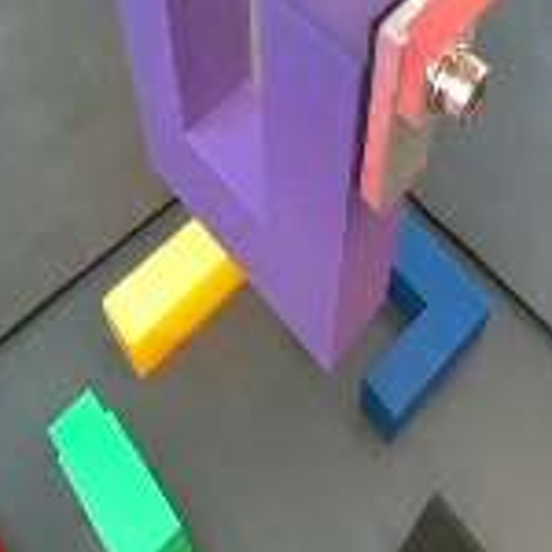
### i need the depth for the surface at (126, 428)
40.4 cm.

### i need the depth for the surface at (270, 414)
40.5 cm.

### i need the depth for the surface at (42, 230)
43.7 cm.

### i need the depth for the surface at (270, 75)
14.8 cm.

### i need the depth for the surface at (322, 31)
12.7 cm.

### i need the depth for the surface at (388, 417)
37.6 cm.

